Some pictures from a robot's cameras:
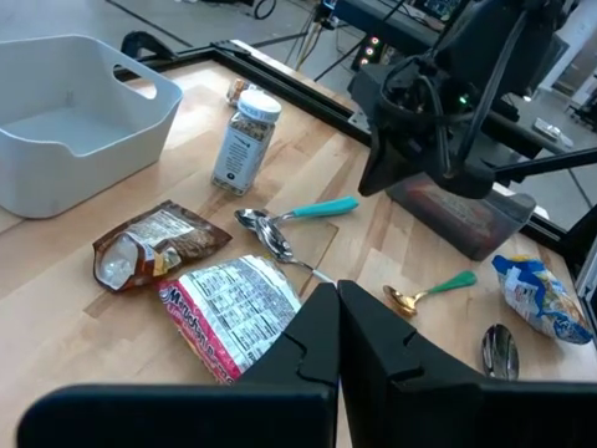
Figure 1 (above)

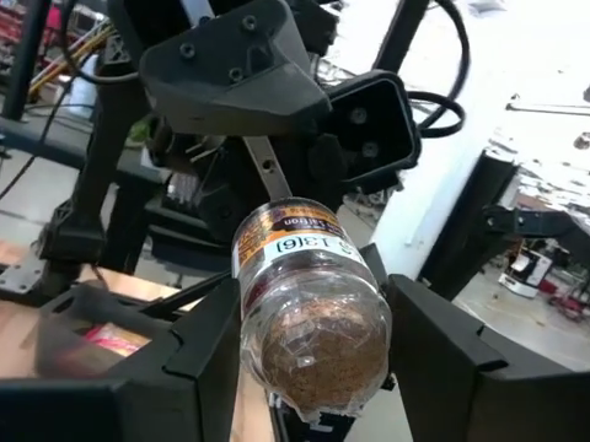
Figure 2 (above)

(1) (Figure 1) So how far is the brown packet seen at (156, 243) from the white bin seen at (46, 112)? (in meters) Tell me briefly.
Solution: About 0.226 meters, straight-line.
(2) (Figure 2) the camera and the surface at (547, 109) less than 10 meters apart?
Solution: yes
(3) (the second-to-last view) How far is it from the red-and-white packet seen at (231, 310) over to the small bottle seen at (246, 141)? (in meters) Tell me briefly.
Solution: Around 0.206 meters.
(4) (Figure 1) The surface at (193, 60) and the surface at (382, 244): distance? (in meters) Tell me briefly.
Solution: Looks like 0.460 meters.
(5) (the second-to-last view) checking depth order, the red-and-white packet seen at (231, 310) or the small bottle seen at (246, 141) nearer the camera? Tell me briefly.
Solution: I'd say the red-and-white packet.
